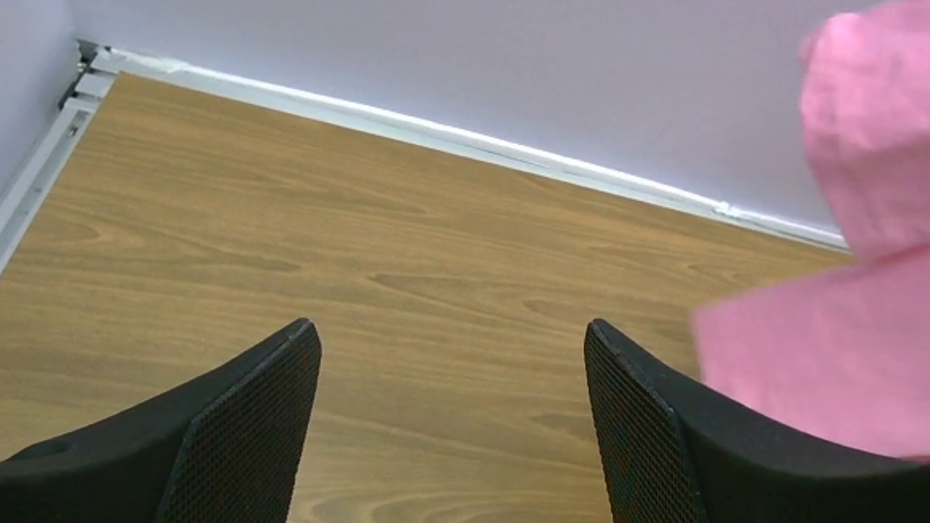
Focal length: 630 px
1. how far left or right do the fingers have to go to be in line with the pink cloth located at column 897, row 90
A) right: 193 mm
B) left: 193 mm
A
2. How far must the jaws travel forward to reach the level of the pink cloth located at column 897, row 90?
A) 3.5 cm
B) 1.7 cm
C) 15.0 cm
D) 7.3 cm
C
